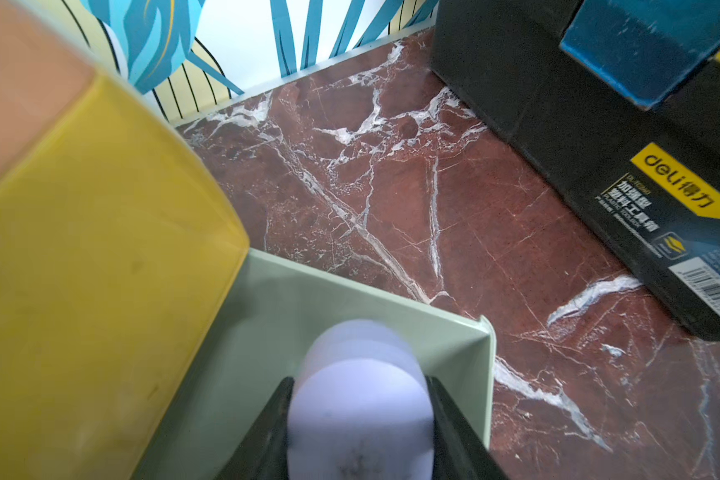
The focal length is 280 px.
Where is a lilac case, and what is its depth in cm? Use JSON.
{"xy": [357, 426], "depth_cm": 7.3}
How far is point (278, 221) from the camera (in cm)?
24.3
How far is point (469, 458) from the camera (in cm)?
6.1
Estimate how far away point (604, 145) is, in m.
0.193
